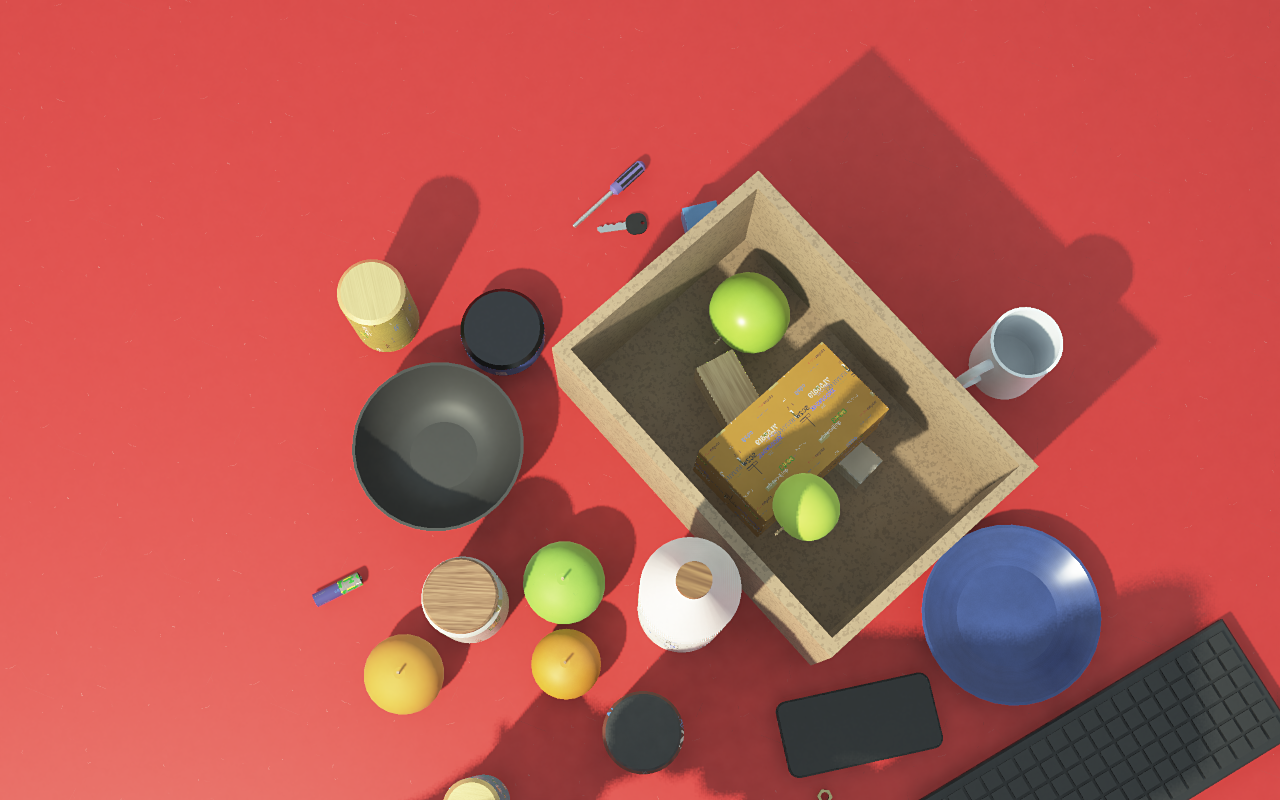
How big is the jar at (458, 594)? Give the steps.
Actual span ≈ 8.7 cm
Edges: (433, 569), (496, 632)
Span in pixels = √((496 − 433)² + (632 − 569)²) = 89 px
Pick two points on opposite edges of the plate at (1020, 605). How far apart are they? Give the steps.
Actual span ≈ 17.7 cm
Edges: (949, 677), (1073, 553)
Span in pixels = √((1073 − 949)² + (677 − 553)²) = 175 px
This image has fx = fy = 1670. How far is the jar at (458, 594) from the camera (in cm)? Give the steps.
Depth = focal length × actual span / span in pixels = 1670 × 8.7 / 89 = 163.2 cm
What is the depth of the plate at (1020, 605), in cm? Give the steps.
Depth = focal length × actual span / span in pixels = 1670 × 17.7 / 175 = 168.9 cm
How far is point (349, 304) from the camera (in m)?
1.602
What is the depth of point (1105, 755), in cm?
162.7
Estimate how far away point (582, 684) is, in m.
1.601
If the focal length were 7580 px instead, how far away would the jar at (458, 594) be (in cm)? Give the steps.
Depth = focal length × actual span / span in pixels = 7580 × 8.7 / 89 = 741.0 cm
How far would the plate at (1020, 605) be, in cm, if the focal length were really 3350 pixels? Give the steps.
Depth = focal length × actual span / span in pixels = 3350 × 17.7 / 175 = 338.8 cm
